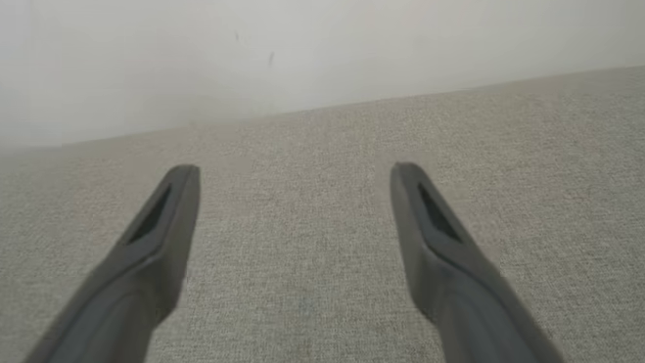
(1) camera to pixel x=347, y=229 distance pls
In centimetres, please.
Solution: 26.8 centimeters.
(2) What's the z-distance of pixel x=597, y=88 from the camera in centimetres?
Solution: 37.2 centimeters.
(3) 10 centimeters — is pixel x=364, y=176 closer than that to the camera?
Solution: Nope.
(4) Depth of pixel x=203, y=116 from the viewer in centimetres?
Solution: 59.4 centimeters.
